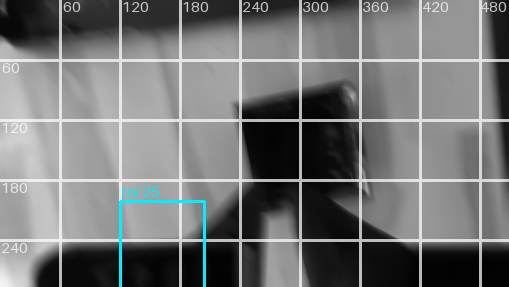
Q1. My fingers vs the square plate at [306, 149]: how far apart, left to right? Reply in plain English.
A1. My estimate is 0.018 m right.

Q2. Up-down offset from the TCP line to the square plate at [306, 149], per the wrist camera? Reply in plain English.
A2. I'd say 0.004 m up.

